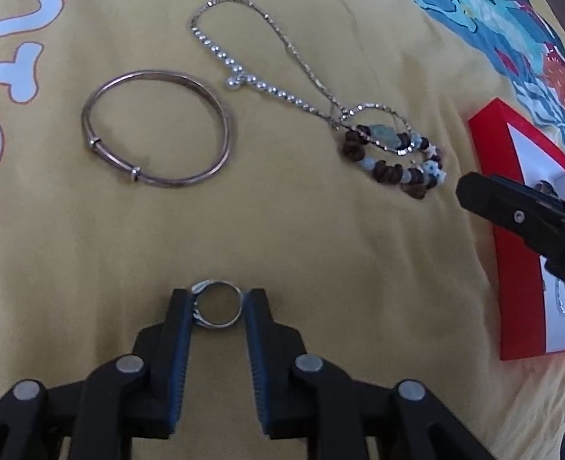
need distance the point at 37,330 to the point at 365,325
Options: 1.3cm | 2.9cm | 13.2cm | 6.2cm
13.2cm
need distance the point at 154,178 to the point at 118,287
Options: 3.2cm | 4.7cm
4.7cm
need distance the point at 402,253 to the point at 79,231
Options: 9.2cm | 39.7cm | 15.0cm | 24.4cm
15.0cm
